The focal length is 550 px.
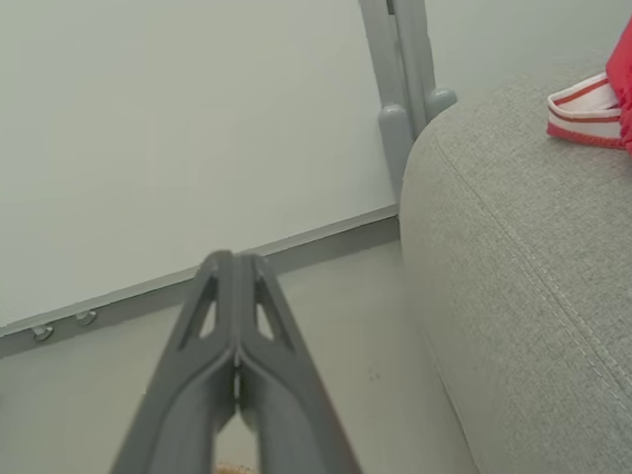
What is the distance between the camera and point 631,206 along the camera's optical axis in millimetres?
320

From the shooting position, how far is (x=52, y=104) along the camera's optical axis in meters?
0.68

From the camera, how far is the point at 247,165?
784 millimetres

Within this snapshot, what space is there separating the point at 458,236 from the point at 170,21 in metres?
0.46

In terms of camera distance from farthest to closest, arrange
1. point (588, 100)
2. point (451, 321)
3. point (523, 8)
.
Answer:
point (523, 8) > point (451, 321) > point (588, 100)

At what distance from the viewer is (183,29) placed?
2.184 ft

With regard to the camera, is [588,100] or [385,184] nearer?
[588,100]

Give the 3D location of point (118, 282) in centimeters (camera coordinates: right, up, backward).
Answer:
(-31.8, -7.5, -85.1)

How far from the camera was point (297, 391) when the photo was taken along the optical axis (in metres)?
0.08

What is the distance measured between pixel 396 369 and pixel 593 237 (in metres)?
0.42

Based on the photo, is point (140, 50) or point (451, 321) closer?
point (451, 321)

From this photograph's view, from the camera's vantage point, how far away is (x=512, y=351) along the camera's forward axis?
1.084 ft

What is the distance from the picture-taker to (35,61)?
2.124ft

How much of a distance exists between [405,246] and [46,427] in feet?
1.94

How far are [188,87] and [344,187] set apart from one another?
0.28 meters

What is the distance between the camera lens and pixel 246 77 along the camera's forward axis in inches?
28.16

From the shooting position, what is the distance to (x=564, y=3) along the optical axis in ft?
2.43

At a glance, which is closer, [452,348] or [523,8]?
[452,348]

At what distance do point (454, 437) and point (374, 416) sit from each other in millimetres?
89

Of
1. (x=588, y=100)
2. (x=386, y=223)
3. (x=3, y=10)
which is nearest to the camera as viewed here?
(x=588, y=100)

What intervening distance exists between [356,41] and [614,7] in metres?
0.33

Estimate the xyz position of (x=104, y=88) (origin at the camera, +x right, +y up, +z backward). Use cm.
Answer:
(-27.8, 19.7, -68.4)

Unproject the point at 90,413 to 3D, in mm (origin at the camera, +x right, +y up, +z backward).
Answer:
(-327, -261, -761)
